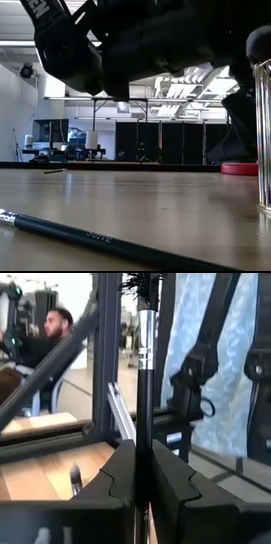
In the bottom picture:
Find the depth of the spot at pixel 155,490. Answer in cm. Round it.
~8 centimetres
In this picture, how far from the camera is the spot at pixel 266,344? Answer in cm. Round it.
~45 centimetres
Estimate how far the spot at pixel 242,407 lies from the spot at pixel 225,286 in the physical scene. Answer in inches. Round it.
~65 inches
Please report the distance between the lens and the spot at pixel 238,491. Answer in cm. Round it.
~169 centimetres
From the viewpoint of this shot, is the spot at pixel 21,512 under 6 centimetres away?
yes
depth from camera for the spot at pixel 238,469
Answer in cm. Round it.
~198 centimetres
